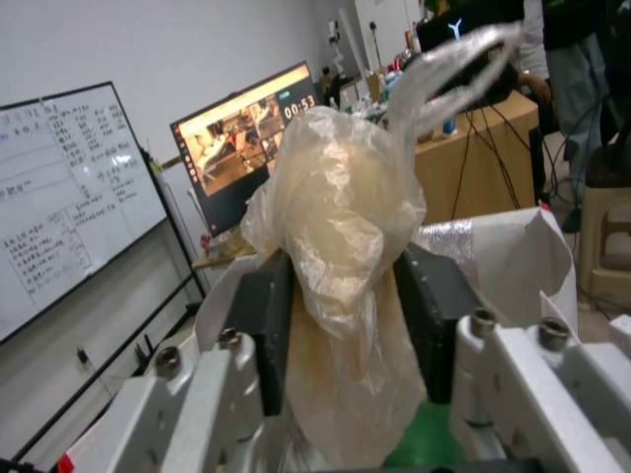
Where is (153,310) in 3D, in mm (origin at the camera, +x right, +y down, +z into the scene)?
(-1328, 444, 2641)

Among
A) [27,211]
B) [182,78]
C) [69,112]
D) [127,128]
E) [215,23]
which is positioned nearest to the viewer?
[27,211]

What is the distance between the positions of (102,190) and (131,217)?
24.0 centimetres

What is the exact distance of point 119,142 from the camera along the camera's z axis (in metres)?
2.322

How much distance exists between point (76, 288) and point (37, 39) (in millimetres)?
1221

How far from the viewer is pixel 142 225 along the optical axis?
7.930 ft

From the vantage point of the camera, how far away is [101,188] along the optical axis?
2.174 metres

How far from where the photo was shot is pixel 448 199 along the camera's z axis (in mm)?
1429

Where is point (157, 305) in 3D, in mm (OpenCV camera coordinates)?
(-1316, 418, 2684)

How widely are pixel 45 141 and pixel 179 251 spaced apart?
121.4 centimetres

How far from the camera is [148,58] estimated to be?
269.3cm

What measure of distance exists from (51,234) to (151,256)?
0.819 metres

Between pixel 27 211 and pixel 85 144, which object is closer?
pixel 27 211

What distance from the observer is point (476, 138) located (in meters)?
1.307

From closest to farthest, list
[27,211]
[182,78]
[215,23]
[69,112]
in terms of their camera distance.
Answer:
[27,211] → [69,112] → [182,78] → [215,23]

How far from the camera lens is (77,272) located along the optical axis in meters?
1.987

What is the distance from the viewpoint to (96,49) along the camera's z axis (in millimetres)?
2326

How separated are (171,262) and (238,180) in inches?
73.51

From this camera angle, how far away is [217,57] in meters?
3.411

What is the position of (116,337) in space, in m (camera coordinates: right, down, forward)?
(-1.463, 0.552, 2.359)

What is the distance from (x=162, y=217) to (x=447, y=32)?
2.229 meters

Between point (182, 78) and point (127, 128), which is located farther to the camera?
point (182, 78)

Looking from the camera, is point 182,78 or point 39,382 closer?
point 39,382
